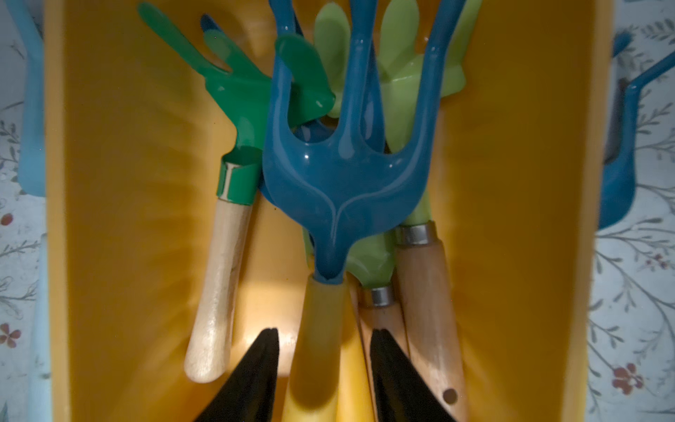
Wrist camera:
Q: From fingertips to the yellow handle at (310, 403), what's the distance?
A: approx. 2.1 cm
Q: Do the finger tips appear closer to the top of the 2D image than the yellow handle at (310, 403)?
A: yes
